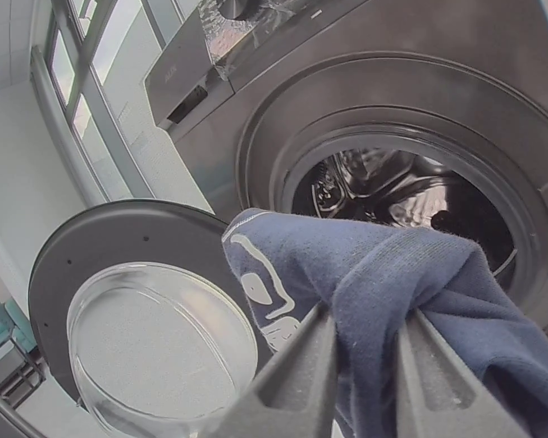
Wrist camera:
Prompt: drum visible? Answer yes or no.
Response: yes

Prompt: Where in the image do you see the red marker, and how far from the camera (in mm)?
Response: I can't spot any red marker.

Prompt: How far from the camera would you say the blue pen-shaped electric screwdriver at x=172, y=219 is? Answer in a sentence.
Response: I don't see any blue pen-shaped electric screwdriver in this image.

